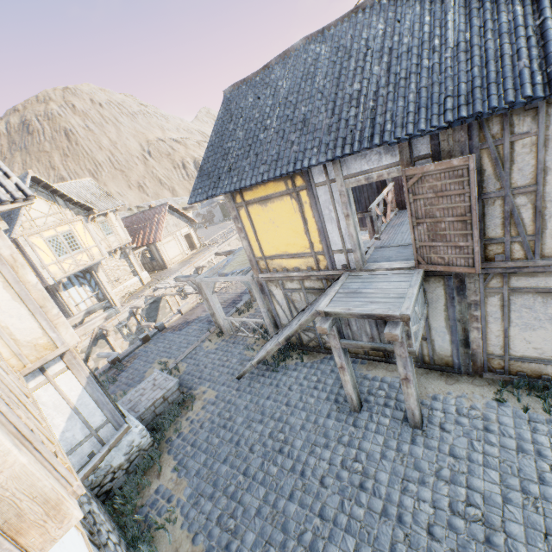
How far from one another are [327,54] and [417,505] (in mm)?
9951

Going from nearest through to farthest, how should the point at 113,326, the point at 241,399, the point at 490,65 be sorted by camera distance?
the point at 490,65
the point at 241,399
the point at 113,326

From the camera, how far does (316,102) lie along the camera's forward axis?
21.2 ft

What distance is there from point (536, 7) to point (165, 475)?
11.8 m

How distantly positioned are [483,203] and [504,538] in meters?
5.45

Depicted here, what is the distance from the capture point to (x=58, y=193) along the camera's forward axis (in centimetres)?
1686

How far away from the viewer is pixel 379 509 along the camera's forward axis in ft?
16.6

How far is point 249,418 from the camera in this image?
784 centimetres

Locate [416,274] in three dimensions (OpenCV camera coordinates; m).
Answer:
(3.04, -0.03, 6.00)

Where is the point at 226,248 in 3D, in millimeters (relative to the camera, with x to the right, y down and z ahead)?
(-5657, -3099, 31484)

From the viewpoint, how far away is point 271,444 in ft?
22.7

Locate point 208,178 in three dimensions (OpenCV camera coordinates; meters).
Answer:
(-2.03, -2.93, 8.27)

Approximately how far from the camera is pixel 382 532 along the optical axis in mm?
4750

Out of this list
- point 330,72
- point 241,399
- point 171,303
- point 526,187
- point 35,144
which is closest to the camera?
point 526,187

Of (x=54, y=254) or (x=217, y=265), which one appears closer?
(x=217, y=265)

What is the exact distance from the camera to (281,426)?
7281mm

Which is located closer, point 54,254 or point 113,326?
point 54,254

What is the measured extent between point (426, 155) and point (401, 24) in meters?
3.07

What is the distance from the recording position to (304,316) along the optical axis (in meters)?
7.34

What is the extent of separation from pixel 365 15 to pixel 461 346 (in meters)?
8.23

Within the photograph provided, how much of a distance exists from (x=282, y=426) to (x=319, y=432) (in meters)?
1.03

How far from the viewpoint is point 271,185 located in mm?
7316

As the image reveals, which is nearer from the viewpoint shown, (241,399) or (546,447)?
(546,447)
